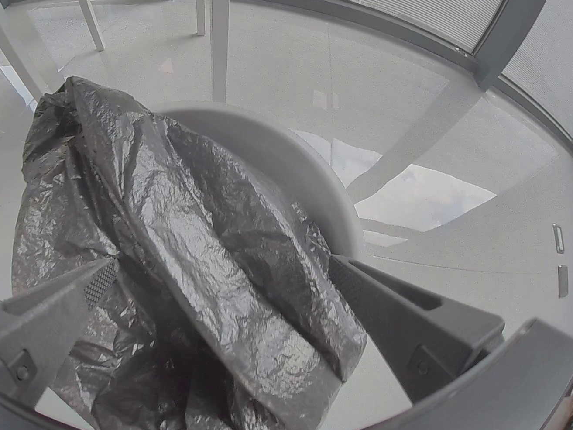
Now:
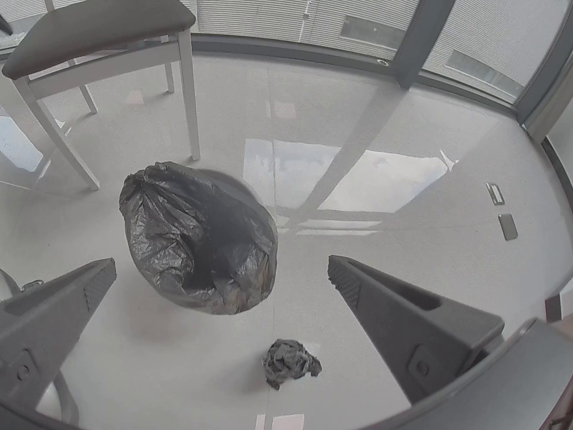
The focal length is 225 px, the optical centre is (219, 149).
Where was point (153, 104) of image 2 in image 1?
[173, 47]
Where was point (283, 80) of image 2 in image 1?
[345, 45]
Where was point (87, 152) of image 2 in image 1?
hidden
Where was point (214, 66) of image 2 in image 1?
[259, 16]
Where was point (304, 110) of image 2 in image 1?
[373, 84]
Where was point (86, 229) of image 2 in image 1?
hidden
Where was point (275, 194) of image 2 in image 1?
hidden
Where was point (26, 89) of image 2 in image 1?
out of view
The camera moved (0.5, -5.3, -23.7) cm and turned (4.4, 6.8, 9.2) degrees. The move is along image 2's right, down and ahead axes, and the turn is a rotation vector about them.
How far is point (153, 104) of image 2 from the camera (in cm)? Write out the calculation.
Same point in image 1: (173, 47)
Lens distortion: too large to triangulate
Depth by eye ≈ 89.0 cm
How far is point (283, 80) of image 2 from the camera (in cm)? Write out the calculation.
Same point in image 1: (345, 45)
Lens distortion: too large to triangulate
Depth by eye ≈ 99.5 cm
